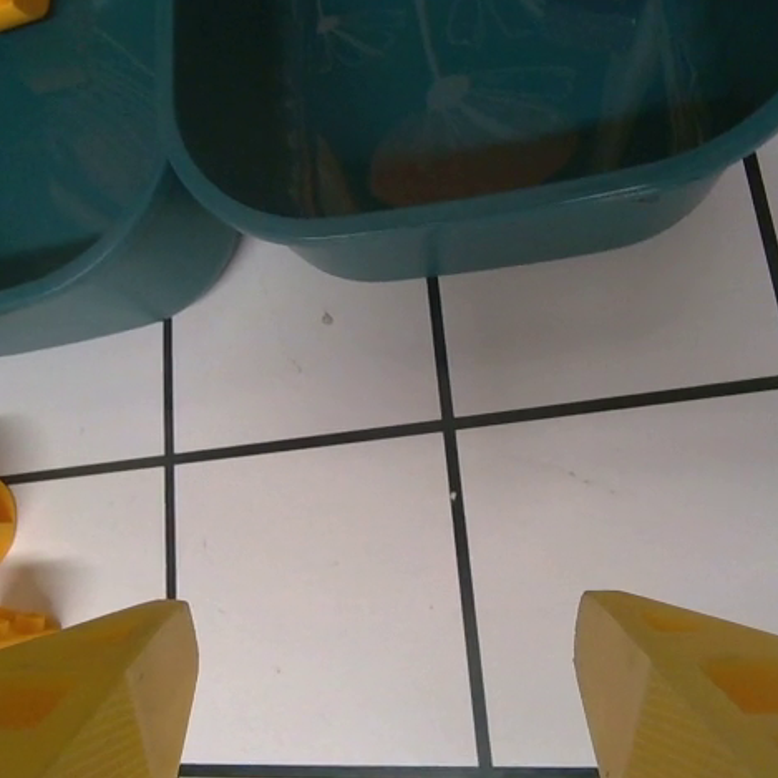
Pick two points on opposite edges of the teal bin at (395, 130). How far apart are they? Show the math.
Real size ≈ 14.2 cm
Edge pixels: (163, 132), (775, 132)
Size in pixels = 775 − 163 = 612 px
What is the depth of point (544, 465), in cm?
19.5
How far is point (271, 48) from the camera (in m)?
0.233
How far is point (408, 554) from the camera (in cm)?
20.1
